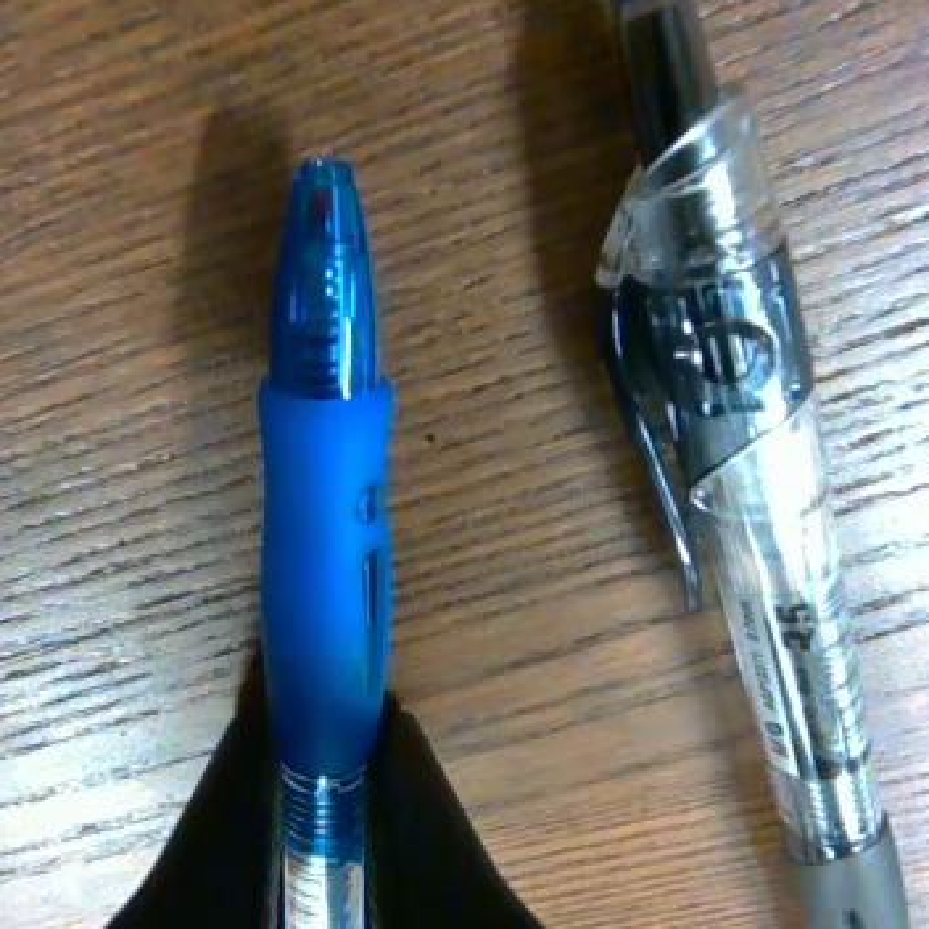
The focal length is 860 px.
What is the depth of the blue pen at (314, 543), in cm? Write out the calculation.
Real span: about 1.1 cm
Edge pixels: (265, 543), (389, 543)
Apparent span = 389 - 265 = 124 px
Depth = focal length * real span / apparent span = 860 * 1.1 / 124 = 7.6 cm
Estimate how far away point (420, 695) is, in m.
0.095
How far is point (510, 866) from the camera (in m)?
0.109
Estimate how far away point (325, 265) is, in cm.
6.6
